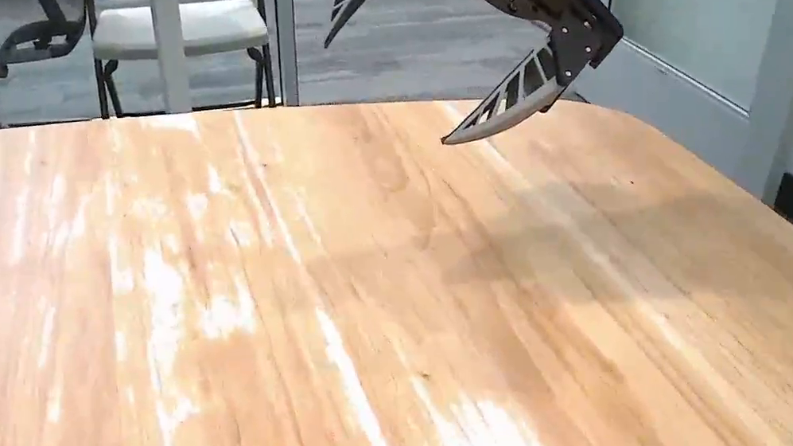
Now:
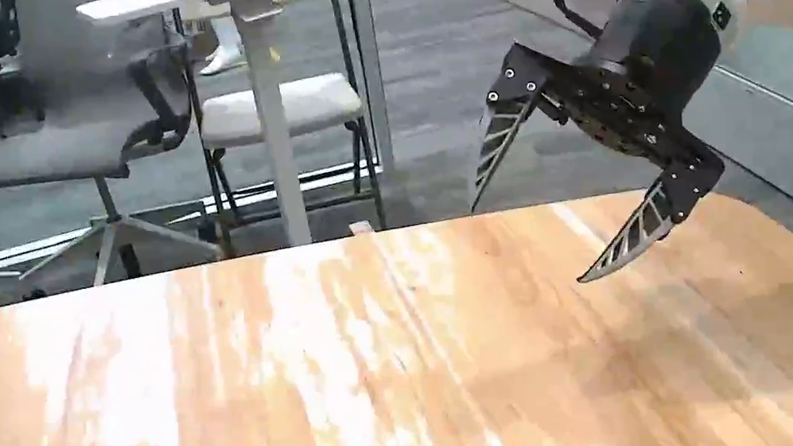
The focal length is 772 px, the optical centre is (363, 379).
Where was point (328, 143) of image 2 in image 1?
[231, 77]
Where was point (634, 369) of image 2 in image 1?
[501, 262]
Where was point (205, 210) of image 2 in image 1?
hidden
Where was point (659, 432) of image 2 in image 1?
[520, 325]
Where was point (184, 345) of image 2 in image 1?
out of view
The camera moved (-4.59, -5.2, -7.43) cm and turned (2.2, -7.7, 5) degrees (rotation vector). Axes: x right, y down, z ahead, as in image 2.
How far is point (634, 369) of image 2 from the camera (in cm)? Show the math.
Same point in image 1: (501, 262)
Lens distortion: small
With the camera's turn undone = (501, 262) rotated by (-2.2, 7.7, -5) degrees = (600, 272)
Parallax in y = 272 - 369 = -97 px
Pixels from centre = 272 - 379 = -107 px
Depth = (focal length · move down - pixels from centre · move ahead) / parallax = (772 · (-5.2) - (-107) · (-7.43)) / (-97) = (-4014.4 - 795.01) / (-97) = -4809.41 / (-97) = 49.6 cm
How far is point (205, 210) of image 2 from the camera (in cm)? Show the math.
Same point in image 1: hidden, so can't triangulate
Depth ≈ 244.1 cm
